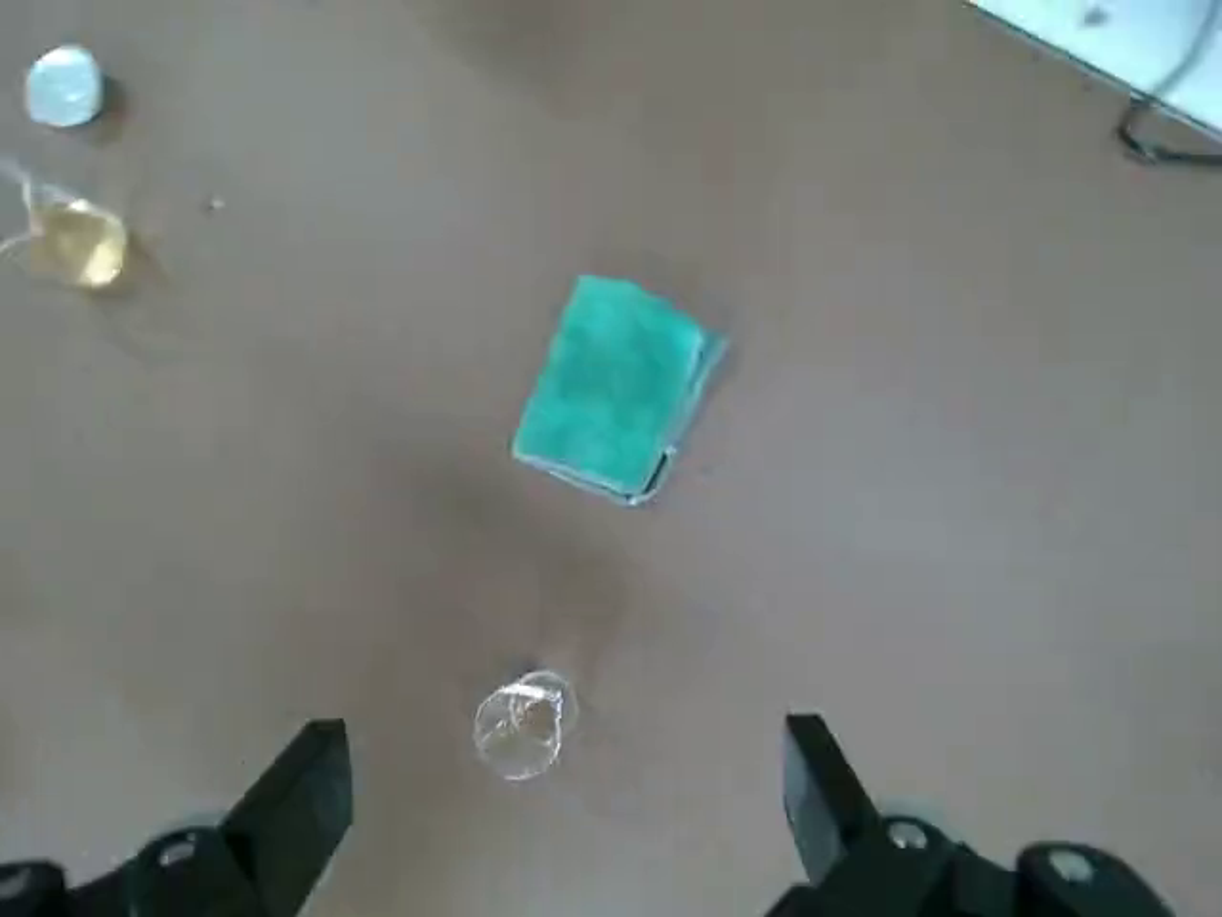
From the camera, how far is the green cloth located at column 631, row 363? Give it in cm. Roughly 53.5 cm from the viewpoint.
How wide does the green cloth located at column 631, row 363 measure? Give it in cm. Best guess: 11.4 cm.
